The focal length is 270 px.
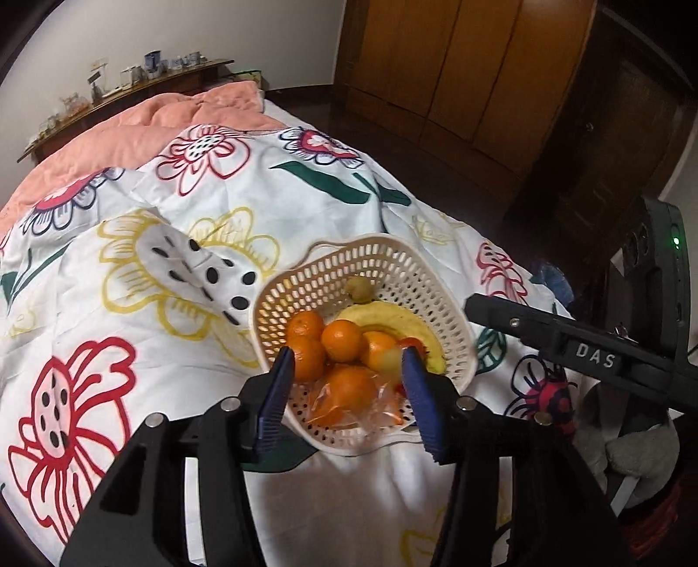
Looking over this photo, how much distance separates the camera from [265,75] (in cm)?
212.7

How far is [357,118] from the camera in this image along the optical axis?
6.586ft

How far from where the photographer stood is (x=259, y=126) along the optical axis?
60.9 cm

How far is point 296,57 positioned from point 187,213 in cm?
305.3

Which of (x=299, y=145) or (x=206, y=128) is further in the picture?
(x=299, y=145)

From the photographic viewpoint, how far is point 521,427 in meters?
0.06

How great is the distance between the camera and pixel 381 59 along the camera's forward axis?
4.764 ft

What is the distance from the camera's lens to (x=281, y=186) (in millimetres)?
349

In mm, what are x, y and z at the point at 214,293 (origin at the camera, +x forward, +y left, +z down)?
(264, 141, 8)

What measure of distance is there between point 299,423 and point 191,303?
0.416 ft

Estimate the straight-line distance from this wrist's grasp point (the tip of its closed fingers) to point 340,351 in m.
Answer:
0.09

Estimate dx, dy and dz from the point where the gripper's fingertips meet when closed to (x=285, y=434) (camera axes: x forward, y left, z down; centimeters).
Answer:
(2.1, 3.9, 6.1)

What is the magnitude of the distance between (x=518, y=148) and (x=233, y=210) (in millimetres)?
1537

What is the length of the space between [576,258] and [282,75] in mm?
3269

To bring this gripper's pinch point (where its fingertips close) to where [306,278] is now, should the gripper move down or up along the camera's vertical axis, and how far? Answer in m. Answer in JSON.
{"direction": "up", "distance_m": 0.042}

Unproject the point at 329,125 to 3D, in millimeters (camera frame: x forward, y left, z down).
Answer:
(2258, 168, -1544)

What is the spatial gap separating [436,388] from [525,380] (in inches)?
8.57

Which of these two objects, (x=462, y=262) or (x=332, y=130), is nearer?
(x=462, y=262)

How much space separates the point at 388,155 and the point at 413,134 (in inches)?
10.15

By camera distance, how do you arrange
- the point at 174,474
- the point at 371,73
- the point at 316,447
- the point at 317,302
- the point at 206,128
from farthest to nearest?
the point at 371,73 → the point at 206,128 → the point at 317,302 → the point at 316,447 → the point at 174,474

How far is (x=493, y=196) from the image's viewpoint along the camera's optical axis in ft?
4.71

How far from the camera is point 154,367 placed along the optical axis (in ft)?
0.42

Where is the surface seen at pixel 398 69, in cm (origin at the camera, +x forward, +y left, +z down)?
(141.5, -36.6, -153.0)

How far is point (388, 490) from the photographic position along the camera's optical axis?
131 millimetres

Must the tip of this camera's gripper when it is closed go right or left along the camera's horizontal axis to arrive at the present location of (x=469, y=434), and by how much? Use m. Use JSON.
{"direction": "right", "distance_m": 0.036}

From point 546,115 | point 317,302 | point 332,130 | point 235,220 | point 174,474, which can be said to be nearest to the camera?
point 174,474

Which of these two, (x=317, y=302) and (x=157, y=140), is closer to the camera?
(x=317, y=302)
